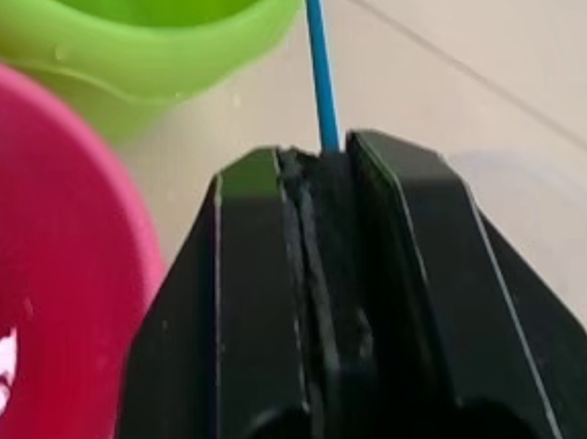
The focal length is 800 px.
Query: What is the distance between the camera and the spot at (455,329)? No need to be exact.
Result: 6 centimetres.
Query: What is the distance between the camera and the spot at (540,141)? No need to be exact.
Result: 37 centimetres.
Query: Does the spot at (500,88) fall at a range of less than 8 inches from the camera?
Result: No.
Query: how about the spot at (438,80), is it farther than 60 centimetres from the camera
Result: No.
